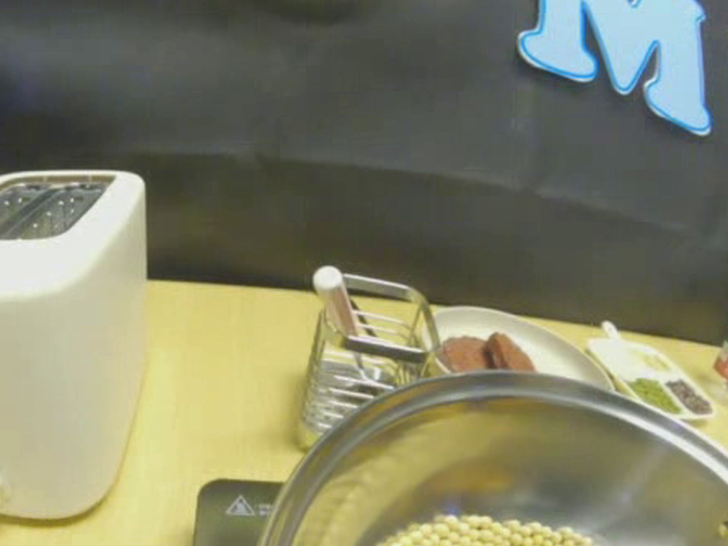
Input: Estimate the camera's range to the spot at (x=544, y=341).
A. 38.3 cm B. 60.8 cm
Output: B.
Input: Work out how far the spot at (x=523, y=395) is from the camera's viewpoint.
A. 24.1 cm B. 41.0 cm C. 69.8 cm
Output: A.
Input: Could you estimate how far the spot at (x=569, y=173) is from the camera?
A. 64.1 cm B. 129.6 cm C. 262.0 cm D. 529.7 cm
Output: A.
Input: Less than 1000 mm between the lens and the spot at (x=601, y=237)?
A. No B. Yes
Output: B.
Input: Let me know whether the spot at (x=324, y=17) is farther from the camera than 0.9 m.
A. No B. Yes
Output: A.
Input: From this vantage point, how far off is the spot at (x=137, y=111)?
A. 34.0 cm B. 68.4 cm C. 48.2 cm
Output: C.
